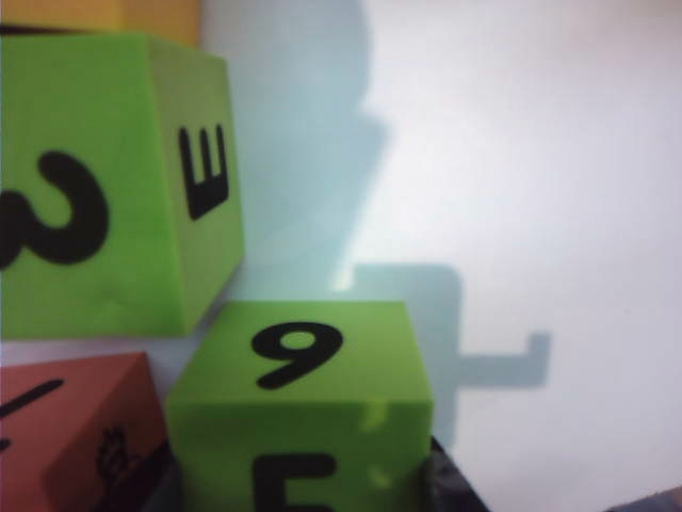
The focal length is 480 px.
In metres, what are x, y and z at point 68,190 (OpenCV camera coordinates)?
(-0.045, -0.011, 0.078)

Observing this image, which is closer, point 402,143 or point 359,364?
point 359,364

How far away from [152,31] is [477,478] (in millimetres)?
153

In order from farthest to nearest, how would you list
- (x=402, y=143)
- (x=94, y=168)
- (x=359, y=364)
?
(x=402, y=143) → (x=359, y=364) → (x=94, y=168)

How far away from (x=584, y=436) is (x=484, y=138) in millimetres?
100

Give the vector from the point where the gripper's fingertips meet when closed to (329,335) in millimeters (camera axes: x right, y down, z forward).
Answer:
(4, -19, 24)

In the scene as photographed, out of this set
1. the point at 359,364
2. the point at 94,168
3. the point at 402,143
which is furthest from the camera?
the point at 402,143

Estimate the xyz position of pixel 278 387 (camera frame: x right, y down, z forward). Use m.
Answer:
(-0.014, 0.026, 0.095)

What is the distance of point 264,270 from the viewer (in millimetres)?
136

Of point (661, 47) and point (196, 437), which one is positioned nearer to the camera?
point (196, 437)

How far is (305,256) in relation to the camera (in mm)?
135

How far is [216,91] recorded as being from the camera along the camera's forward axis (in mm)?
111

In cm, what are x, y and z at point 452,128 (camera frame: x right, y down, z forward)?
(2.6, -3.3, 12.5)

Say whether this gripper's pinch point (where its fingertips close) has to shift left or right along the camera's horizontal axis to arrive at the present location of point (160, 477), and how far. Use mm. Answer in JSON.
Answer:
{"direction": "left", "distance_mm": 23}

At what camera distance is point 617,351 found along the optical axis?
14.5cm

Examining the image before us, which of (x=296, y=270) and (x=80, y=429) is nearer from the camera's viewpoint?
(x=80, y=429)

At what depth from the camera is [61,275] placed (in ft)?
0.271

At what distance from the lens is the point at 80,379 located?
129 millimetres

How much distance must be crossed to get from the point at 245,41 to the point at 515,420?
133 millimetres

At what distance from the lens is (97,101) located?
75mm

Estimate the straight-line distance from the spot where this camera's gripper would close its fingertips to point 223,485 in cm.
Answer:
1.7

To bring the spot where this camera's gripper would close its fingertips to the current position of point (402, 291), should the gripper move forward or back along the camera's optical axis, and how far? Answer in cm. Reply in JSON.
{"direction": "forward", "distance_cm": 4.3}

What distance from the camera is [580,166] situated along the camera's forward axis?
0.128 m

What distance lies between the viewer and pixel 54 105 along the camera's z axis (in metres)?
0.075

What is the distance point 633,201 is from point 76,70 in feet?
0.432
